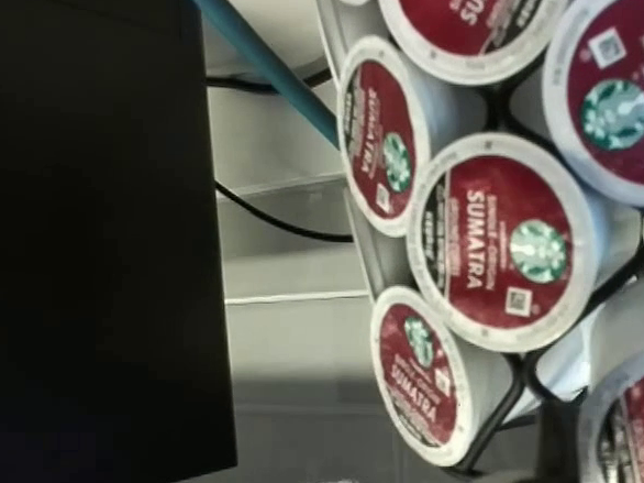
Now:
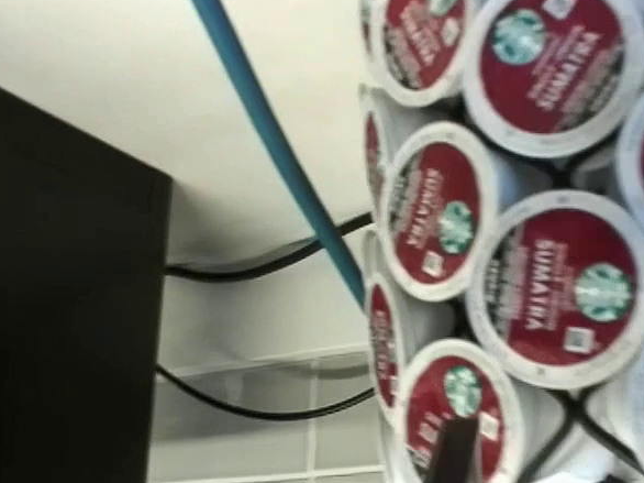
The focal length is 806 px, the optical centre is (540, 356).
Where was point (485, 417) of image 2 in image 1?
[438, 374]
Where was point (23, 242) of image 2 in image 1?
[54, 95]
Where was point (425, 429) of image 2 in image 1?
[396, 371]
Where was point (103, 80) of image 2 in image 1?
out of view
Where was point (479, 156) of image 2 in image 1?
[407, 82]
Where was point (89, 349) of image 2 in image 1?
[142, 196]
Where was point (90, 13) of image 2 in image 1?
out of view
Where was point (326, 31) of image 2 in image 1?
out of view
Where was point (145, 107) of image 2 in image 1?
out of view
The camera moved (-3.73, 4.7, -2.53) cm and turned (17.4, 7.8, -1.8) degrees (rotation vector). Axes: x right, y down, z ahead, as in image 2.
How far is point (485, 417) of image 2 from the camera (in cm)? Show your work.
Match in image 1: (438, 374)
Lens distortion: small
With the camera's turn undone = (438, 374) rotated by (-17.4, -7.8, 1.8) degrees = (309, 628)
Disparity in y = 628 − 417 = 211 px
Pixels from centre = 628 − 356 = 272 px
Depth = (focal length × move down − pixels from centre × move ahead) ÷ disparity = (806 × 4.7 − 272 × (-2.53)) ÷ 211 = (3788.2 − (-688.16)) ÷ 211 = 4476.36 ÷ 211 = 21.2 cm
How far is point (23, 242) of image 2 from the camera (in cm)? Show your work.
Match in image 1: (54, 95)
Lens distortion: small
With the camera's turn undone = (54, 95) rotated by (-17.4, -7.8, 1.8) degrees = (-72, 319)
Disparity in x = -72 − 23 = -95 px
Pixels from centre = -72 − 540 = -612 px
Depth = (focal length × move right − pixels from centre × move ahead) ÷ disparity = (806 × (-3.73) − (-612) × (-2.53)) ÷ (-95) = (-3006.38 − 1548.36) ÷ (-95) = -4554.74 ÷ (-95) = 47.9 cm
